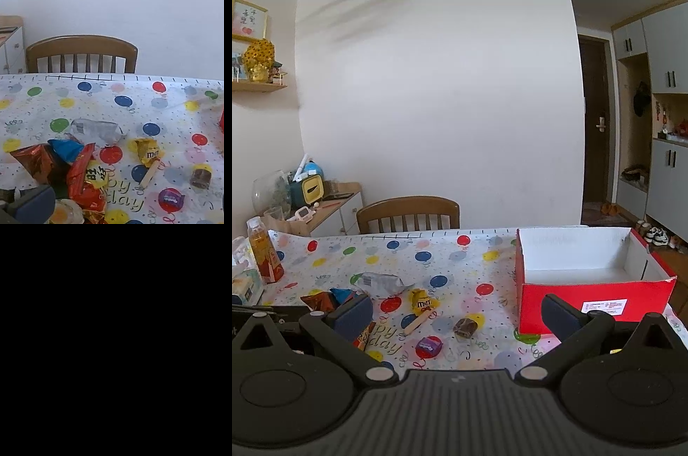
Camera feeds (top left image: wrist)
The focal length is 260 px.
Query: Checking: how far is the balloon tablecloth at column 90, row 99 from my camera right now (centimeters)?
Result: 64.6 centimeters.
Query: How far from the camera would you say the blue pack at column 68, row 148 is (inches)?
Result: 16.5 inches.
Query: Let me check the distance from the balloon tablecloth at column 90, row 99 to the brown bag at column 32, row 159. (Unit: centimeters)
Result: 28.4 centimeters.
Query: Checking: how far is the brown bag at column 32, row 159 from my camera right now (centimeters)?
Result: 39.5 centimeters.
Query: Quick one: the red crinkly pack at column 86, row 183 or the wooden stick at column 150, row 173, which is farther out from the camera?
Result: The wooden stick.
